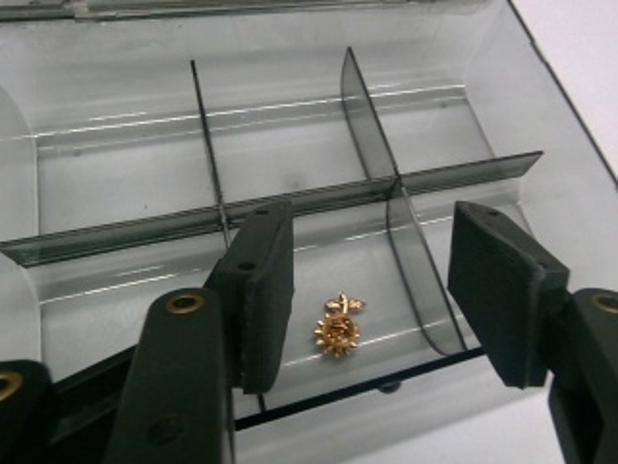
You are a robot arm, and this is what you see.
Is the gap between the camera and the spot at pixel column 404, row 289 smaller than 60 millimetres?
No
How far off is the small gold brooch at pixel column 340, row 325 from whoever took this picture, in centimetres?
Looks like 14 centimetres.
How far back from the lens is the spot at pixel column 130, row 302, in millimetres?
Approximately 138 millimetres.
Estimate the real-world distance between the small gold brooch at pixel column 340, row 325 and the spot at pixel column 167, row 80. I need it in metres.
Just about 0.11 metres.
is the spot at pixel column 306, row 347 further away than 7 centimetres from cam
Yes
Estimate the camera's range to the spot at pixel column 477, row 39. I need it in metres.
Roughly 0.17 metres.
